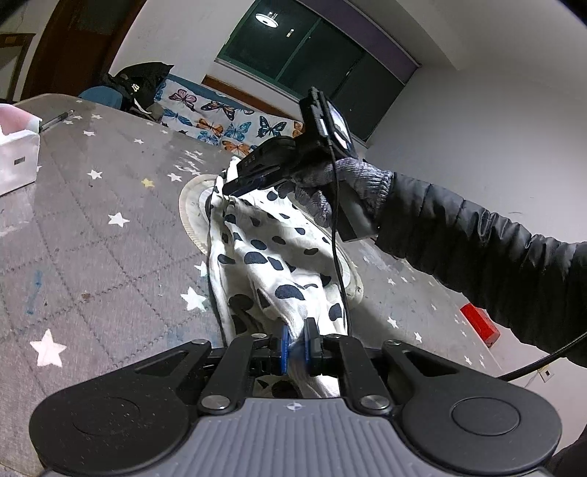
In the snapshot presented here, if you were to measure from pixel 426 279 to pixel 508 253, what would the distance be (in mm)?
536

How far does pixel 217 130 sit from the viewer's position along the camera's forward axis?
5.713 ft

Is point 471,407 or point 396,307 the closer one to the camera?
point 471,407

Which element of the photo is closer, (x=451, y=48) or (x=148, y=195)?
(x=148, y=195)

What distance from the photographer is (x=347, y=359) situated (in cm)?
8.7

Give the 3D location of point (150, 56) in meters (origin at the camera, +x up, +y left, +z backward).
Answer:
(1.529, 1.110, -1.430)

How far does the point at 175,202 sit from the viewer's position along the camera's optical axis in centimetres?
32.6

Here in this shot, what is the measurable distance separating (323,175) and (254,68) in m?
2.788

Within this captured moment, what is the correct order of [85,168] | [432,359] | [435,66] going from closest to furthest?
1. [432,359]
2. [85,168]
3. [435,66]

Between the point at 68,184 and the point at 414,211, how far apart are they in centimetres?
39.7

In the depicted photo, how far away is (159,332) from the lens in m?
0.175

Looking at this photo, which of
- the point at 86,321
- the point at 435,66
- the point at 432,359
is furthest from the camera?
the point at 435,66

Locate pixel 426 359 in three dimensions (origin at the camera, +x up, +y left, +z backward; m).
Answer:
(-0.036, -0.045, -0.082)

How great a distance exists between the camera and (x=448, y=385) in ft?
0.197

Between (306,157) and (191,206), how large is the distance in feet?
0.542

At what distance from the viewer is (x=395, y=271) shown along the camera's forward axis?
0.619 m

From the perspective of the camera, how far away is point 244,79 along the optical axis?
221.8 centimetres

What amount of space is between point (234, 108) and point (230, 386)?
2.076 meters

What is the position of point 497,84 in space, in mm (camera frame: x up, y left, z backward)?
(1721, -2005, -1724)

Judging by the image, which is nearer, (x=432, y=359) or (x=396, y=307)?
(x=432, y=359)

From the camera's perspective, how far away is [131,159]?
345 mm

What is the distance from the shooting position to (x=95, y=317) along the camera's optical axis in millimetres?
148

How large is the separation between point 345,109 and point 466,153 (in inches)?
60.98
